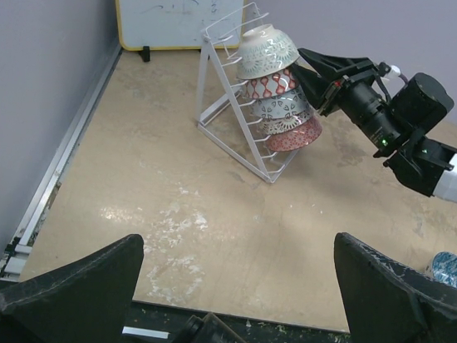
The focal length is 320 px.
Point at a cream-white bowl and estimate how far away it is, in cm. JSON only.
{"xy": [267, 49], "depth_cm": 52.2}
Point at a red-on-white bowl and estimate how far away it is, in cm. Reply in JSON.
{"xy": [297, 138], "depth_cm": 59.6}
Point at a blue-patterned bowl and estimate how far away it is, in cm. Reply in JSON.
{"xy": [446, 267], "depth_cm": 69.4}
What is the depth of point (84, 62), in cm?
59.3
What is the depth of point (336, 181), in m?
0.75
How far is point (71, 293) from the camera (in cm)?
9.2
